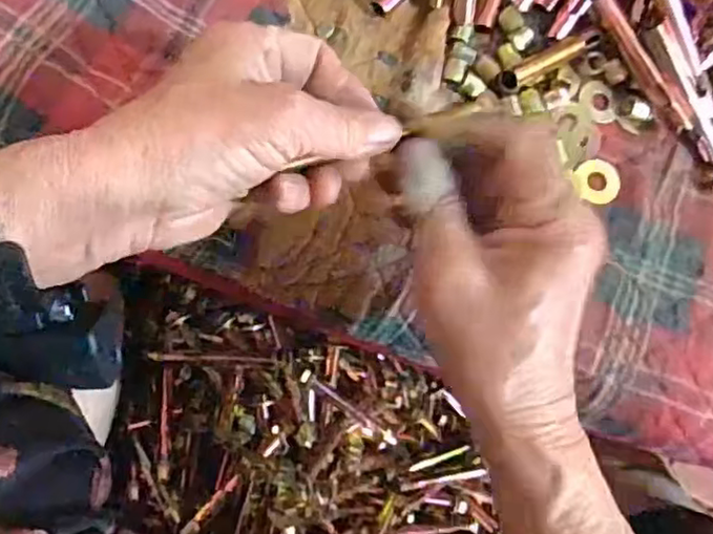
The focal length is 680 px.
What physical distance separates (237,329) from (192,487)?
120 millimetres

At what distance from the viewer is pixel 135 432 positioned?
50.9 cm

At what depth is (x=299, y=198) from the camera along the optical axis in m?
0.266

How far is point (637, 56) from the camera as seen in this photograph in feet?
1.260

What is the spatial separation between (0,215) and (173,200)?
57mm

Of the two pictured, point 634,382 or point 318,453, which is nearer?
point 634,382

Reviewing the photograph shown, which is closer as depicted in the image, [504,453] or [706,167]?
[504,453]

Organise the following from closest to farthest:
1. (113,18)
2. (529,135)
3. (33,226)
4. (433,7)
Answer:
(33,226) → (529,135) → (113,18) → (433,7)

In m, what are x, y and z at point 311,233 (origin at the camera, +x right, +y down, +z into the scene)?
(-0.025, -0.018, 0.352)

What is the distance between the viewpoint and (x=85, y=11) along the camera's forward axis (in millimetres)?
337

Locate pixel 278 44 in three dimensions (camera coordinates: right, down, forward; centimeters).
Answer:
(-3.2, -9.0, 26.8)

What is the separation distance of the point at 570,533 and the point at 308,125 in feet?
0.588

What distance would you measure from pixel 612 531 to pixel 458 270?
0.381ft

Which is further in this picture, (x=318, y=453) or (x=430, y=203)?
(x=318, y=453)

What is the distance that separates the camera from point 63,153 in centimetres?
21.4

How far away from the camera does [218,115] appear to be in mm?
231

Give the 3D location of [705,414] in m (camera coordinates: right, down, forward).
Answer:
(0.178, 0.075, 0.392)

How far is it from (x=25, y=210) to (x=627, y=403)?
0.319m

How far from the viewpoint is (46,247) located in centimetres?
21.7

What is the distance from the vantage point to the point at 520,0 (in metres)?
0.391

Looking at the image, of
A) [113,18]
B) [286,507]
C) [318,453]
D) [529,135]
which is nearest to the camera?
[529,135]

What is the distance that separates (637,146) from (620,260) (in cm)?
6.6

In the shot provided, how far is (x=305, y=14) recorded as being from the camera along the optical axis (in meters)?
0.365
